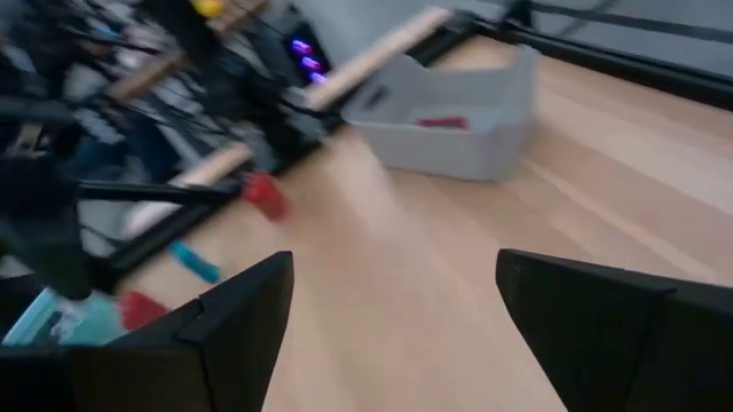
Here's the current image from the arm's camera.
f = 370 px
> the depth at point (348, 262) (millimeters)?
420 mm
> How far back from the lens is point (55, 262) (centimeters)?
20.8 cm
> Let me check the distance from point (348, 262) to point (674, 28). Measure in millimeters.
2030 mm
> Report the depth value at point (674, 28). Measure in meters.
1.636 m
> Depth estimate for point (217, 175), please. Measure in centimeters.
65.6 cm
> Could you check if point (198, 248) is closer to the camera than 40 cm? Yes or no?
no
